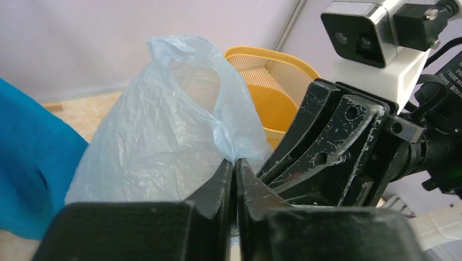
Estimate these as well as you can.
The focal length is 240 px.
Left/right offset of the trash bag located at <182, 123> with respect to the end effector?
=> left by 4.1 centimetres
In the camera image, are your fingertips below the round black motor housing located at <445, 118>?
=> yes
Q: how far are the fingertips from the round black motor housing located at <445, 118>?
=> 15.8 centimetres
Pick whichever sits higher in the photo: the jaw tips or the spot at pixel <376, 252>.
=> the jaw tips
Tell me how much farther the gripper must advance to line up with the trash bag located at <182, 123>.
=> 4.0 centimetres
